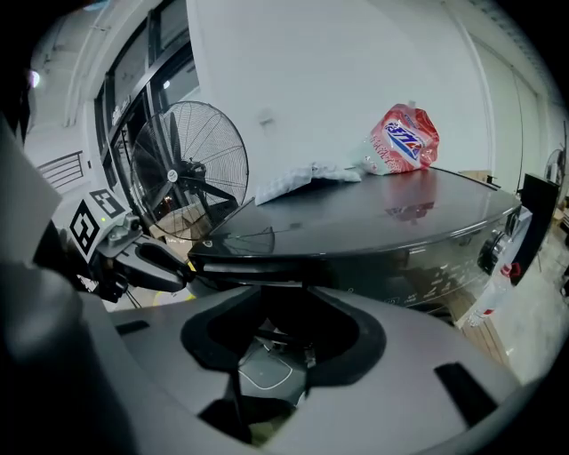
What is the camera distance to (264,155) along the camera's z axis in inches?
30.60

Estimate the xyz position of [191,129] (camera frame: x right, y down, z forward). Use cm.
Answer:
(-48.7, -49.3, 53.3)

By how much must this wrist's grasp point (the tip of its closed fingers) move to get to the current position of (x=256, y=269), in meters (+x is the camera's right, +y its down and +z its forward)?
(-0.024, -0.002, 0.033)

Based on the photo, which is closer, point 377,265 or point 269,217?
point 377,265

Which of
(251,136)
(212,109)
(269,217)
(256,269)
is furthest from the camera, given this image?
(251,136)

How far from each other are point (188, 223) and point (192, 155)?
0.598 meters

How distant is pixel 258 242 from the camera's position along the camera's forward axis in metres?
0.151

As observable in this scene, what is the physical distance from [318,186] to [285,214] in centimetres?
17.6

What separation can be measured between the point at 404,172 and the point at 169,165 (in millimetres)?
946

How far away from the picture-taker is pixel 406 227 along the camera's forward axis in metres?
0.105

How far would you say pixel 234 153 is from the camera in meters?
0.595

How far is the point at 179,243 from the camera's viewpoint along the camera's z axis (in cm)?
103.8

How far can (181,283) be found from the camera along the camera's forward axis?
154mm

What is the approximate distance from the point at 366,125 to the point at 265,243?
0.871 meters

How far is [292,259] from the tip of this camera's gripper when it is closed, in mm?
35

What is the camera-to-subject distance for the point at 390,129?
9.96 inches

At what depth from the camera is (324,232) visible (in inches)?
5.85

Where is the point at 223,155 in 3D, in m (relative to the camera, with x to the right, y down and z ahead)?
(-0.313, -0.350, 0.610)

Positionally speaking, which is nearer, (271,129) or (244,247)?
(244,247)

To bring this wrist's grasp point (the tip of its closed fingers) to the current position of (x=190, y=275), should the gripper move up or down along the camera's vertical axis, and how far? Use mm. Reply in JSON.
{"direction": "down", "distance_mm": 24}

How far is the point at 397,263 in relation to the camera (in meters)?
0.096

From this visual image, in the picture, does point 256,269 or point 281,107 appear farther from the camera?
point 281,107

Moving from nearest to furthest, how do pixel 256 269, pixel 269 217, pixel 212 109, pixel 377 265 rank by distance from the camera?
pixel 377 265 < pixel 256 269 < pixel 269 217 < pixel 212 109

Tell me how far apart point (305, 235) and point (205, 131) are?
2.493 feet

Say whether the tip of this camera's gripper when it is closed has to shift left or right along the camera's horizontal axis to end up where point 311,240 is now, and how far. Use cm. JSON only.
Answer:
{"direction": "right", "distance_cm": 3.5}

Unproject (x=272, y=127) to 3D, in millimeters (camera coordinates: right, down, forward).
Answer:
(-71, -565, 691)
